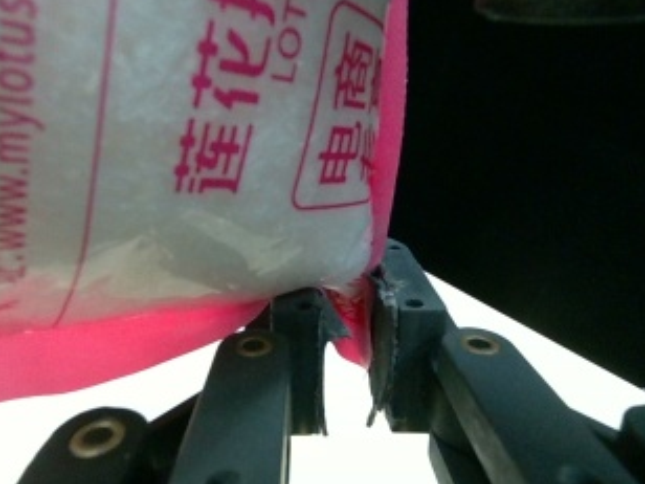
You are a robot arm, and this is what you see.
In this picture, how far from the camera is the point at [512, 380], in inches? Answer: I'd estimate 2.5 inches.
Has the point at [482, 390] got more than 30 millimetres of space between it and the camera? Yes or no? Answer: Yes.
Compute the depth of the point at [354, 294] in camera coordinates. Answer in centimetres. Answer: Looks like 9.0 centimetres.
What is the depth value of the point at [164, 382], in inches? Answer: 6.9 inches.
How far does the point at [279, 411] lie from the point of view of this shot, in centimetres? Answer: The camera is 5.7 centimetres from the point at [279, 411].
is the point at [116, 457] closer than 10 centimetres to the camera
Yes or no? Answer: Yes.
